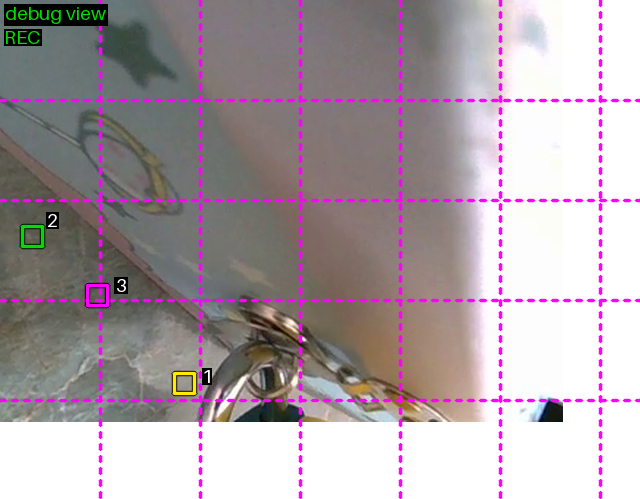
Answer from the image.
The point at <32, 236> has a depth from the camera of 0.094 meters.
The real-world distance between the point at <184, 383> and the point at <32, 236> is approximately 0.067 meters.
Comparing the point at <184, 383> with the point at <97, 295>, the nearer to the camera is the point at <97, 295>.
